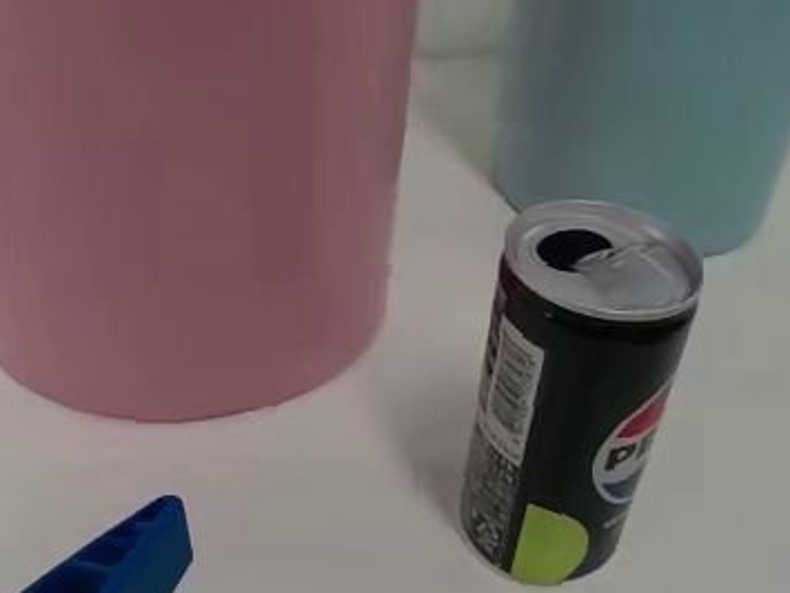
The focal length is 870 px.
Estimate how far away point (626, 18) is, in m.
0.36
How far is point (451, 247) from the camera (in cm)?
41.2
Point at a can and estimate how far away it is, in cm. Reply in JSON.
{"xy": [575, 392], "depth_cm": 21.5}
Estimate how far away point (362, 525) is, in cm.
26.9
